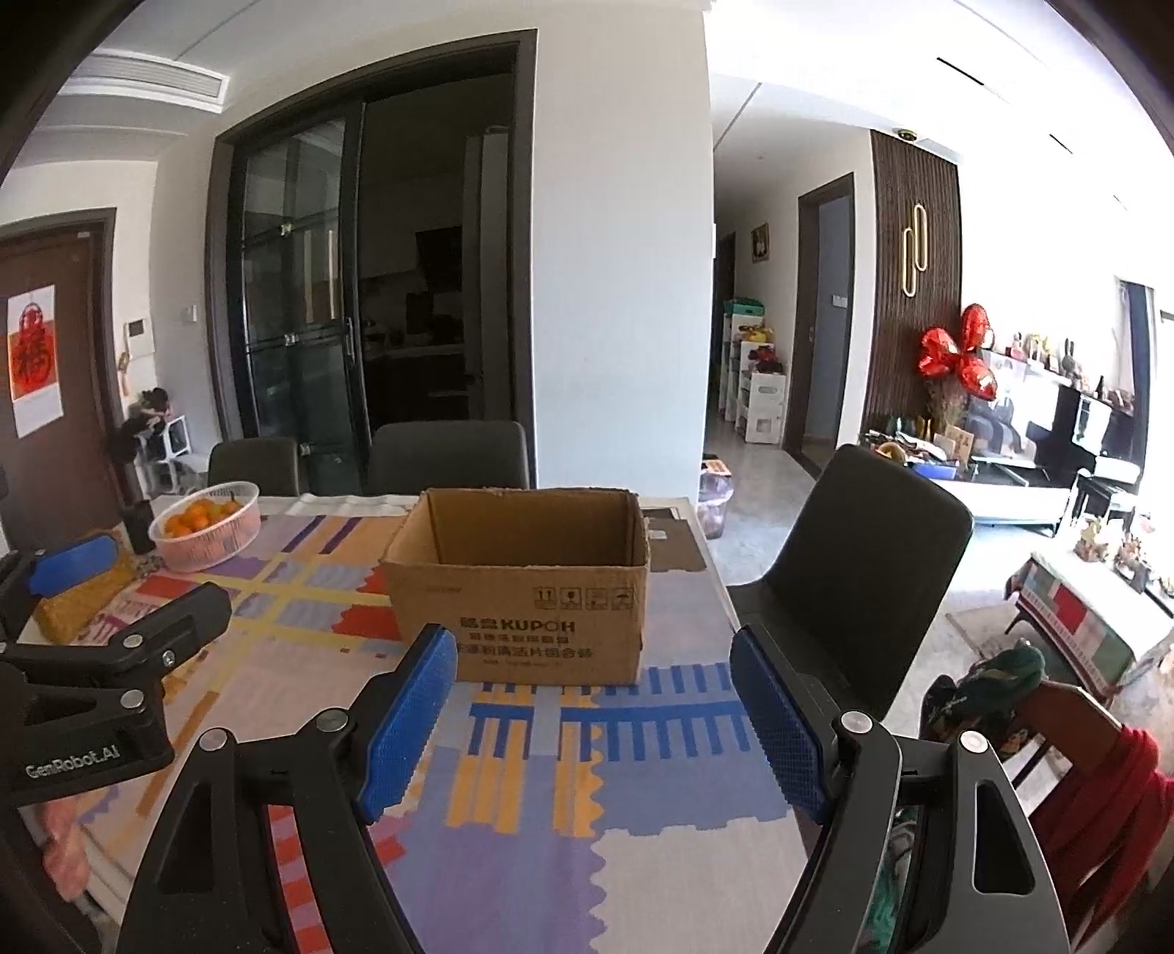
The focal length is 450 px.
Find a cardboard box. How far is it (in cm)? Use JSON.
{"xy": [536, 581], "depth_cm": 36.1}
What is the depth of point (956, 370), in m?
1.84
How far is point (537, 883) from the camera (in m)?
0.24
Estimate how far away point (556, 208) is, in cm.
123.3
